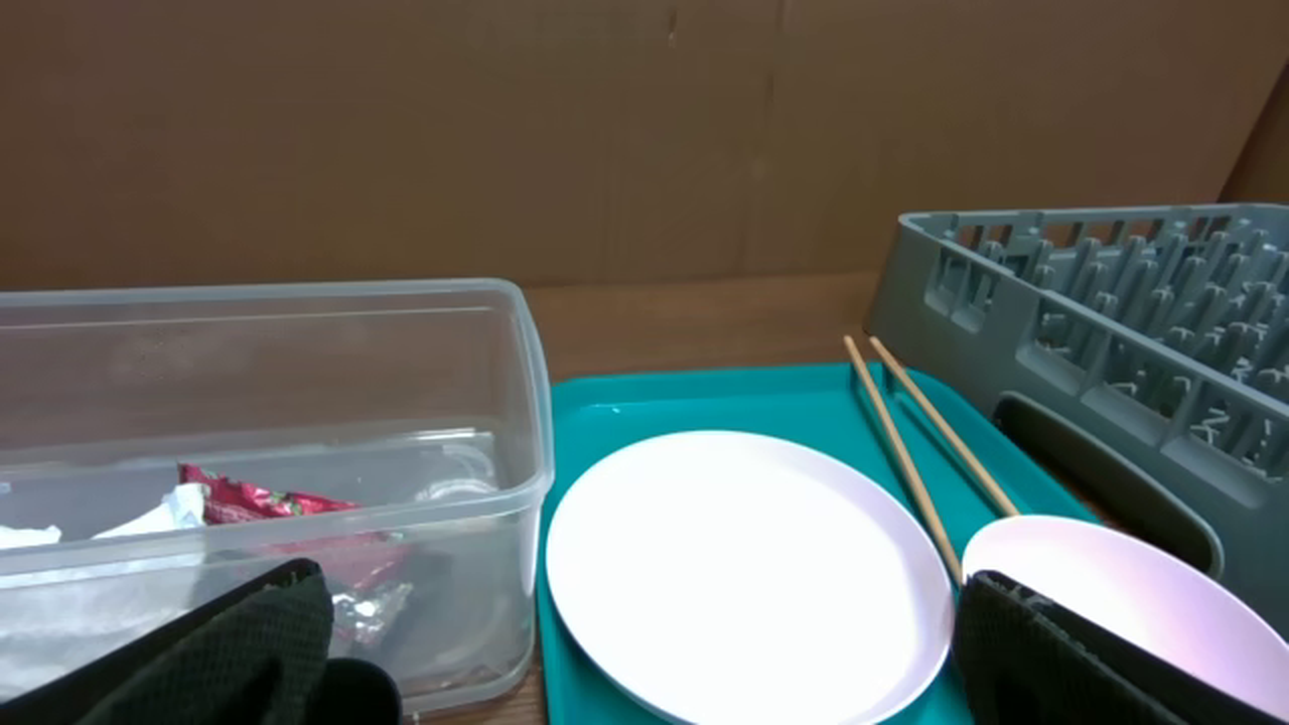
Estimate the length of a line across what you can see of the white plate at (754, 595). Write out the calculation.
True size ≈ 18.5 cm
Edges: (548, 577), (947, 577)
Apparent size = 947 - 548 = 399 px
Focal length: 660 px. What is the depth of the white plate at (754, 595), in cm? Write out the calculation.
Distance from the camera = focal length × true size / apparent size = 660 × 18.5 / 399 = 30.6 cm
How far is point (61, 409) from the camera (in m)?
0.332
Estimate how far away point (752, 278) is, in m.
0.668
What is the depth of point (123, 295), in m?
0.315
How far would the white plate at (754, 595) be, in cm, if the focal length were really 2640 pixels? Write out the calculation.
Distance from the camera = focal length × true size / apparent size = 2640 × 18.5 / 399 = 122.4 cm
